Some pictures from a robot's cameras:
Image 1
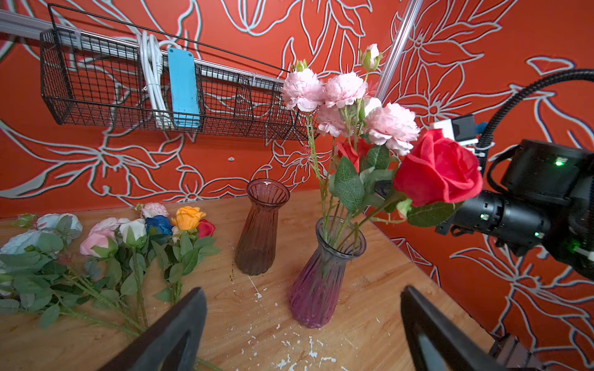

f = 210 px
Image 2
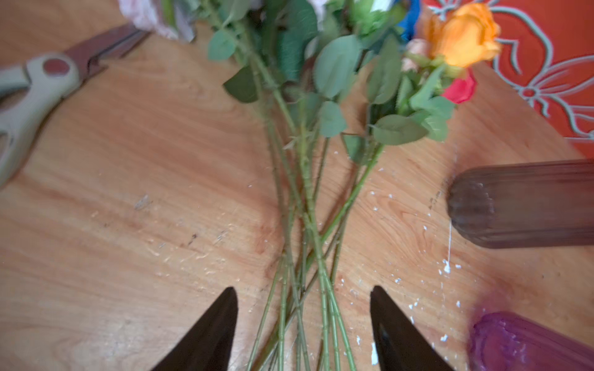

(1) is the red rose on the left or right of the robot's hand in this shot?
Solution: Right
